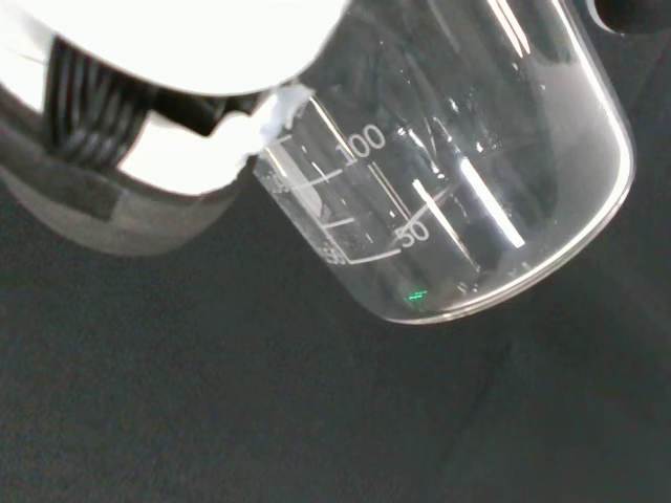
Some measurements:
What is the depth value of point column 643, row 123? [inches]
14.9 inches

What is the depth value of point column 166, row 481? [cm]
26.3 centimeters

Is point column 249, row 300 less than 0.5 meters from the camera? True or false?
true

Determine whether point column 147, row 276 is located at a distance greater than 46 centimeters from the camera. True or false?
false

